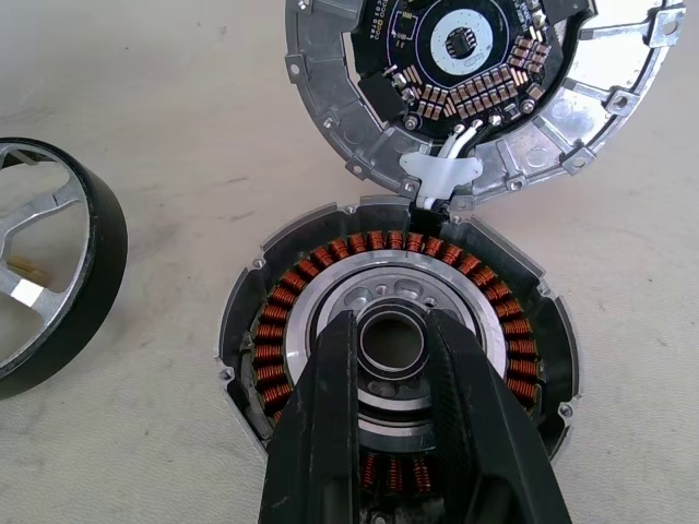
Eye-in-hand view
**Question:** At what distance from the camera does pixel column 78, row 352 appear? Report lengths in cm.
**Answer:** 12.7

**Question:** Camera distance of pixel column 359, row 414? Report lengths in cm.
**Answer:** 9.5

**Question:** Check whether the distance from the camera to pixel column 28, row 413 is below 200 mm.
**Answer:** yes

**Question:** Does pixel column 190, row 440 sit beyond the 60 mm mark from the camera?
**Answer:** yes

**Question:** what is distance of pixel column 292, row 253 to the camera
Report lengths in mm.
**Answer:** 131

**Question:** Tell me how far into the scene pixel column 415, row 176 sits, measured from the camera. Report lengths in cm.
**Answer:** 12.9

